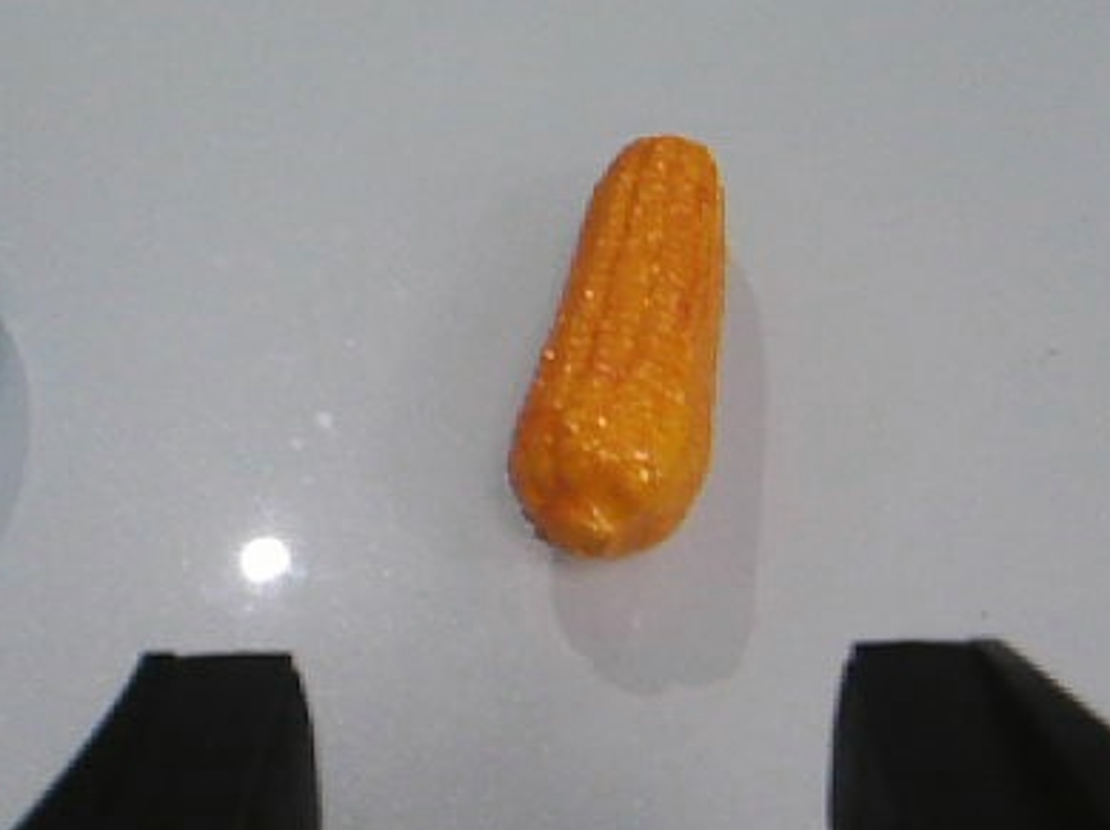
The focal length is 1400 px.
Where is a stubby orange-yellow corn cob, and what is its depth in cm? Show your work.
Location: (614, 432)
Endpoints: (554, 321), (714, 373)
Size in the image = sqrt((714 - 554)^2 + (373 - 321)^2) = 168 px
True size ≈ 4.1 cm
Depth = focal length * true size / size in the image = 1400 * 4.1 / 168 = 34.2 cm
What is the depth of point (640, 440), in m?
0.319
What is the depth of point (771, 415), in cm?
37.3
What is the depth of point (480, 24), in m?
0.475
